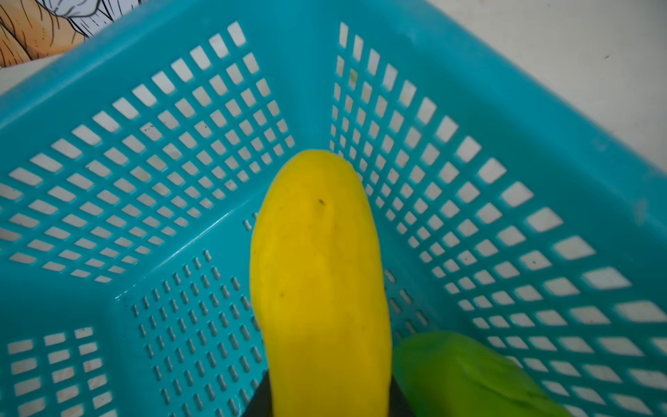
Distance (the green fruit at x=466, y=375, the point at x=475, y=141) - 8.1cm.
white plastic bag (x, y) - No white plastic bag visible.
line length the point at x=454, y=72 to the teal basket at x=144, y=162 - 15.2cm.
